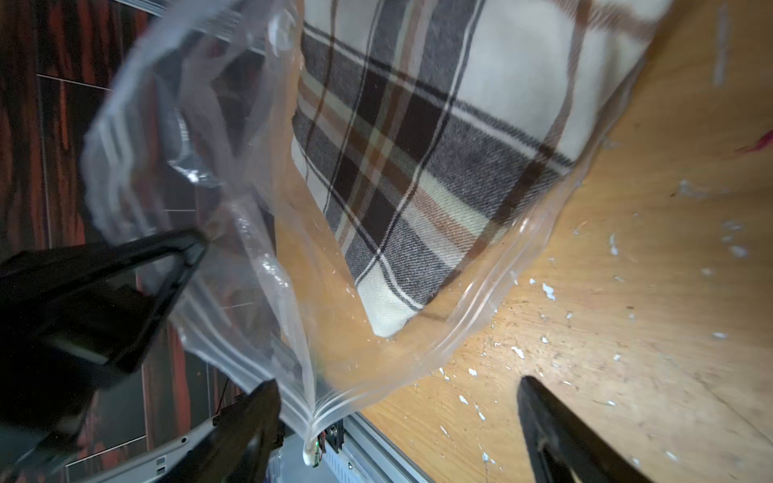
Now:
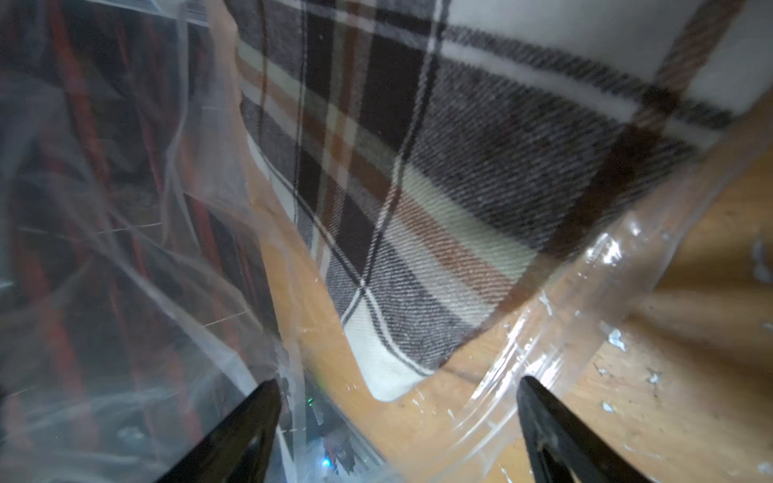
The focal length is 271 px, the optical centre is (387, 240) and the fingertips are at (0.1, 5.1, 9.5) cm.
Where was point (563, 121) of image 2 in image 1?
[505, 154]
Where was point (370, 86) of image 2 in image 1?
[406, 122]
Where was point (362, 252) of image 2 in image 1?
[383, 227]
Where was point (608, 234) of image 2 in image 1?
[523, 214]
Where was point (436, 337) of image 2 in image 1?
[428, 278]
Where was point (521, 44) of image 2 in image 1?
[489, 116]
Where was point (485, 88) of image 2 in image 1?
[471, 133]
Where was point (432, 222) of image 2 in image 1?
[435, 204]
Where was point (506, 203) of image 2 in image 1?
[475, 192]
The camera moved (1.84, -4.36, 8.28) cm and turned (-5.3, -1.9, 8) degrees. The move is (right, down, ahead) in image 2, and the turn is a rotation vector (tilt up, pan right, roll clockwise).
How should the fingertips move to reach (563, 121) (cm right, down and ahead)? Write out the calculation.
Match in image 1: (505, 154)
Lens distortion: small
Corrected for the turn = (505, 154) rotated by (5.3, 1.9, -8) degrees = (505, 107)
Parallax in x = 505 - 563 = -58 px
Pixels from centre = 505 - 387 = 118 px
Depth = (focal length * move right - pixels from centre * move ahead) / parallax = (271 * 1.84 - 118 * 8.28) / (-58) = (498.64 - 977.04) / (-58) = -478.4 / (-58) = 8.2 cm
Right of the camera ~ 5.4 cm
Down from the camera ~ -3.4 cm
Offset = (right, down, depth) - fingertips = (5.4, -3.4, 8.2) - (0.1, 5.1, 9.5) = (5.3, -8.5, -1.3) cm
Would closing now pinch that exact spot? no
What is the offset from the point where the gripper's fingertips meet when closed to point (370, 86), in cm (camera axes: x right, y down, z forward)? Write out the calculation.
Match in image 1: (406, 122)
Lens distortion: small
Corrected for the turn = (406, 122) rotated by (5.3, 1.9, -8) degrees = (397, 88)
Parallax in x = 397 - 370 = 27 px
Pixels from centre = 397 - 387 = 10 px
Depth = (focal length * move right - pixels from centre * move ahead) / parallax = (271 * 1.84 - 10 * 8.28) / 27 = (498.64 - 82.8) / 27 = 415.84 / 27 = 15.4 cm
Right of the camera ~ -1.0 cm
Down from the camera ~ -8.1 cm
Offset = (right, down, depth) - fingertips = (-1.0, -8.1, 15.4) - (0.1, 5.1, 9.5) = (-1.1, -13.2, 5.9) cm
Would closing now pinch that exact spot? no
